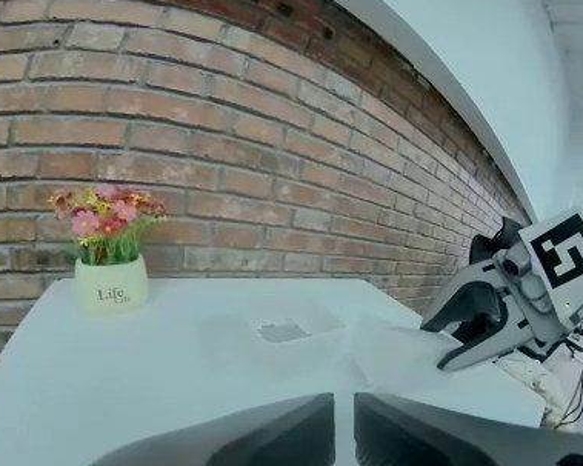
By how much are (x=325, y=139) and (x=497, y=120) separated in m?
0.73

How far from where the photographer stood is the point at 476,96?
1.900 feet

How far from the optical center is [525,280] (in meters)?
0.14

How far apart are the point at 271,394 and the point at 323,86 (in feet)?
2.06

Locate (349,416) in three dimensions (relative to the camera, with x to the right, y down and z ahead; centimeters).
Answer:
(5.8, 20.6, 20.5)

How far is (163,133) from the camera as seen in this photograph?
43.4cm

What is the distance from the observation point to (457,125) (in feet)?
2.53

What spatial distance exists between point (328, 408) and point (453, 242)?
119.1 cm

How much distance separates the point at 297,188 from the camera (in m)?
0.58

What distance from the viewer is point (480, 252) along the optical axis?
0.79 metres

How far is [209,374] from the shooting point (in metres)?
0.25

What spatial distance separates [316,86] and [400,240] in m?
0.58

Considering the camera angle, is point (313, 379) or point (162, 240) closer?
point (313, 379)

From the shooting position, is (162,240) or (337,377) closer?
(337,377)

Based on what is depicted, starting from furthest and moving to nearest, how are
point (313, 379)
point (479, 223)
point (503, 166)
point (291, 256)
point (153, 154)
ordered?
1. point (479, 223)
2. point (503, 166)
3. point (291, 256)
4. point (153, 154)
5. point (313, 379)

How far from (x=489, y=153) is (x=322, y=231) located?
947 mm

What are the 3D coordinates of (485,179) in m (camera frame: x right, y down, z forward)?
(1.000, -0.342, 0.983)

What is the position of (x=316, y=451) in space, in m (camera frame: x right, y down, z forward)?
(0.006, 0.094, 0.074)

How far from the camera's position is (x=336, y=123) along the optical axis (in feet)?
1.89

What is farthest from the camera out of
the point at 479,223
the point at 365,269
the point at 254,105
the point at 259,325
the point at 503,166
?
the point at 479,223

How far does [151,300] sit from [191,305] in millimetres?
73

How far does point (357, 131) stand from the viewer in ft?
1.99

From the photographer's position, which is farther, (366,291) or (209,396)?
(366,291)
